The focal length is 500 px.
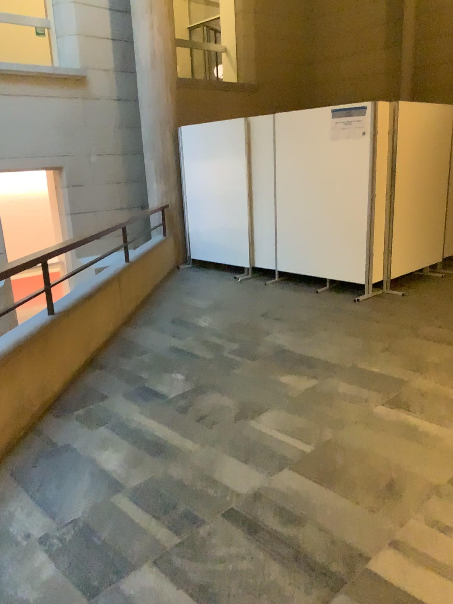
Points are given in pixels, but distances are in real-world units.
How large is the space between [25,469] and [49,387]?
0.75 meters

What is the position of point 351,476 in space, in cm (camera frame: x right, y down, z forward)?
(59, 85, 234)

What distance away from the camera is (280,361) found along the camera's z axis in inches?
147

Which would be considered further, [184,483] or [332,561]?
[184,483]

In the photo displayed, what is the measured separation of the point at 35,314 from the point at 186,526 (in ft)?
5.82

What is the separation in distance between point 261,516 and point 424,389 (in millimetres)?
1566

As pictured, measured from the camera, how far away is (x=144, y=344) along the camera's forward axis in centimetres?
420

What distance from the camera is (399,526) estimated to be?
79.1 inches

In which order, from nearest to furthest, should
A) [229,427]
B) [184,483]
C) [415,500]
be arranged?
1. [415,500]
2. [184,483]
3. [229,427]

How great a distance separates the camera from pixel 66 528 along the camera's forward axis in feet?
6.87

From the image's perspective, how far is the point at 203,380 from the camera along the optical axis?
3486mm

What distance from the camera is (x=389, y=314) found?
15.4 feet

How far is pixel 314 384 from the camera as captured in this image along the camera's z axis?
3.31 metres

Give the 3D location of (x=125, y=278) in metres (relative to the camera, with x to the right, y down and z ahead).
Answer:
(-0.99, -0.17, 4.96)

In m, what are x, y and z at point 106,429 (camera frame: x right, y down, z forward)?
(-0.68, 0.77, 2.88)

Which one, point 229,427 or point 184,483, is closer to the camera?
point 184,483

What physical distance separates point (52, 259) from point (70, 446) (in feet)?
4.53

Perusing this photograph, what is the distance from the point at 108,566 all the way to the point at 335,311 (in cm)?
340

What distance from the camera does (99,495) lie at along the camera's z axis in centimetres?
230

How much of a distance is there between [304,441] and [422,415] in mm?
733

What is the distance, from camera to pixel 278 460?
98.7 inches

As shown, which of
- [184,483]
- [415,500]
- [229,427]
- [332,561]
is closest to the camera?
[332,561]
